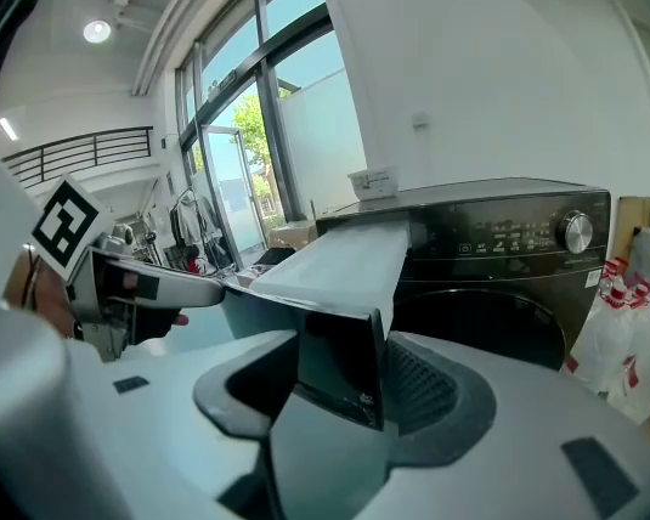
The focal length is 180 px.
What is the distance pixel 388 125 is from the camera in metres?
0.875

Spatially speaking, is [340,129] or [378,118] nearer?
[378,118]

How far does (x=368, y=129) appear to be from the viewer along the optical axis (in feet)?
3.036

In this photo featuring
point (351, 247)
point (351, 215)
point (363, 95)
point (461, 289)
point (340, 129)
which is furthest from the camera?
point (340, 129)

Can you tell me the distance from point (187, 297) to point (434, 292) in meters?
0.322

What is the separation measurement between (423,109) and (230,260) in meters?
3.043

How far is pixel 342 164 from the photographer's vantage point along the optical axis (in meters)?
1.415

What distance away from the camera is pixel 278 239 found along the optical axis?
4.896ft

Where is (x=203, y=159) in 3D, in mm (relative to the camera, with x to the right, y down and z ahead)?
(-1914, -1493, 2348)

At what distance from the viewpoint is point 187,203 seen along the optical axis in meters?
2.258

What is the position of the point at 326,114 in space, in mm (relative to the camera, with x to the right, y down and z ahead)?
(-16, -1246, 1308)

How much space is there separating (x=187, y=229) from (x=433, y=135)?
9.810ft

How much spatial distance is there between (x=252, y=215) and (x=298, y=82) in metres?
2.172

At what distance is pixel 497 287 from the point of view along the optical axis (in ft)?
0.724

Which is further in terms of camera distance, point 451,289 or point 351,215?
point 351,215

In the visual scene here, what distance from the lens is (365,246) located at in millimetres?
205

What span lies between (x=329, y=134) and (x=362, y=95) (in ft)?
1.817

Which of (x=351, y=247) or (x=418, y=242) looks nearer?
(x=351, y=247)

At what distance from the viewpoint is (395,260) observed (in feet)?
0.540

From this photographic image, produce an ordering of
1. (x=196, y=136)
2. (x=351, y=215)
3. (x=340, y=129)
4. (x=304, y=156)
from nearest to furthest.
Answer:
(x=351, y=215), (x=340, y=129), (x=304, y=156), (x=196, y=136)

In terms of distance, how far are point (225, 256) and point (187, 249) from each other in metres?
0.686

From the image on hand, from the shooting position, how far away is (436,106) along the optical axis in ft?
2.265

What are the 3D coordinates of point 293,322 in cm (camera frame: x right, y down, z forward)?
(-2.0, 4.0, 11.4)
